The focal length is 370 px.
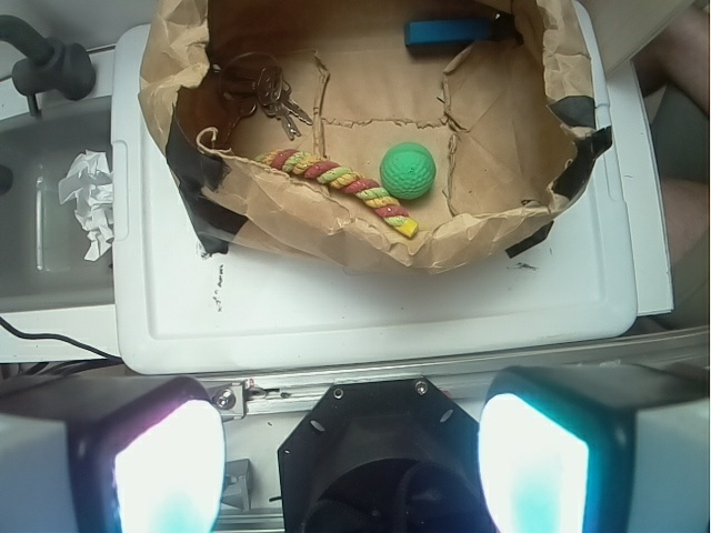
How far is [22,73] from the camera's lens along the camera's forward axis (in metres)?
0.278

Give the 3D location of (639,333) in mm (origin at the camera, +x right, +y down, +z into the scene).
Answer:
(242, 50, 277)

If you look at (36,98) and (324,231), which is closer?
(324,231)

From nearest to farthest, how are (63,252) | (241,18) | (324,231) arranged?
(324,231), (241,18), (63,252)

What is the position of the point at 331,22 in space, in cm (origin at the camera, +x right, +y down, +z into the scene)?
(-0.5, -20.0, 28.4)

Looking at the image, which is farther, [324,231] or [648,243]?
[648,243]

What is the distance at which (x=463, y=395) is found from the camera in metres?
0.274

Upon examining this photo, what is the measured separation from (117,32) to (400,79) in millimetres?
252

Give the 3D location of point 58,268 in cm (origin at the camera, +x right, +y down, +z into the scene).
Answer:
(-27.4, -0.4, 34.3)

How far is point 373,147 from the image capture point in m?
0.289

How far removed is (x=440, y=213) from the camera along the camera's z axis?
285 millimetres

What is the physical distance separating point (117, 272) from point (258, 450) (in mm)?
178

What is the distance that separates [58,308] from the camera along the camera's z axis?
31.3 cm

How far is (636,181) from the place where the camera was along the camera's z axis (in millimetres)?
280

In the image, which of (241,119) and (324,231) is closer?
(324,231)

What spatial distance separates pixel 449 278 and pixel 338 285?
3.34 inches

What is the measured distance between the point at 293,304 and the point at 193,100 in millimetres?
155

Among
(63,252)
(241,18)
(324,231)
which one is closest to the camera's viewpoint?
(324,231)

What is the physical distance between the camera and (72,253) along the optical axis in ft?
1.124

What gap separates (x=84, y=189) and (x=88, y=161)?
2.6 cm

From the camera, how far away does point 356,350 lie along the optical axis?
0.278m

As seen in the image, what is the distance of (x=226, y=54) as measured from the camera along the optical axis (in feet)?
0.946

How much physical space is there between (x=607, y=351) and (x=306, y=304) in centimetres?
23.6
